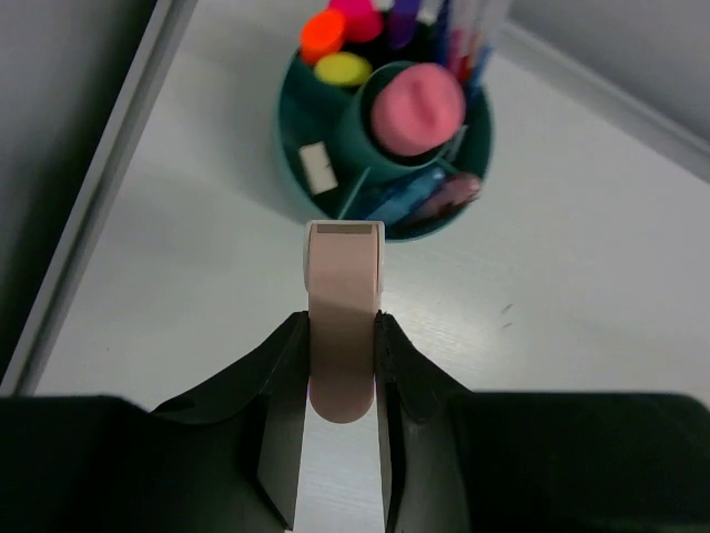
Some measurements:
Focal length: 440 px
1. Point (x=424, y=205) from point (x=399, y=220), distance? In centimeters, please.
2.1 cm
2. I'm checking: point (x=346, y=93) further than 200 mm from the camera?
yes
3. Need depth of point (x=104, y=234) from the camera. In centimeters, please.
31.9 cm
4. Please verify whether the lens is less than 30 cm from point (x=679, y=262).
no
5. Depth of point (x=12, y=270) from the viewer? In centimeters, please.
32.6 cm
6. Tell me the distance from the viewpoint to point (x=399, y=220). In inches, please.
12.3 in
